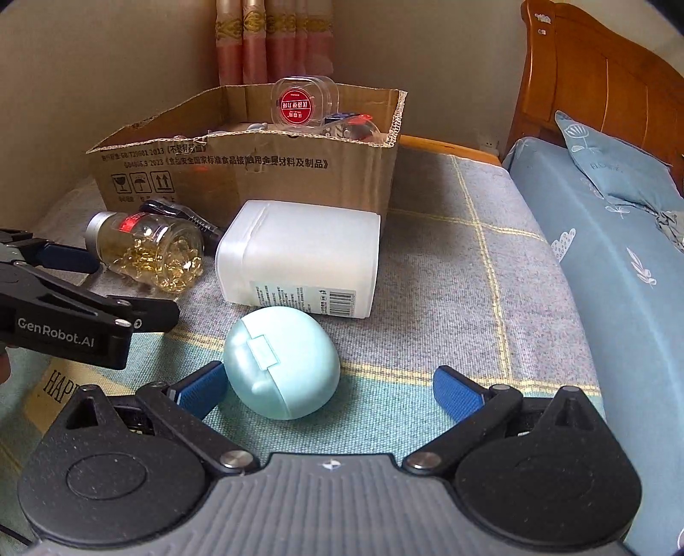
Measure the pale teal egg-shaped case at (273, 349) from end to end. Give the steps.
Physical span ≈ 5.0 cm
Endpoints: (251, 312), (311, 413)
Span in pixels = √((311 − 251)² + (413 − 312)²) = 117 px
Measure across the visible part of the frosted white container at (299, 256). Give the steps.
Physical span ≈ 8.3 cm
Endpoints: (218, 247), (378, 267)
Span in pixels = √((378 − 218)² + (267 − 247)²) = 161 px
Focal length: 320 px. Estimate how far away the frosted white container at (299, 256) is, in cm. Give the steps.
Depth = focal length × physical span ÷ span in pixels = 320 × 8.3 ÷ 161 = 16.5 cm
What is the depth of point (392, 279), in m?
0.203
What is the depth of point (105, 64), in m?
0.297
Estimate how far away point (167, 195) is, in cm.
21.5
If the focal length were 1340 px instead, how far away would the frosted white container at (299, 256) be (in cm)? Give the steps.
Depth = focal length × physical span ÷ span in pixels = 1340 × 8.3 ÷ 161 = 69.1 cm
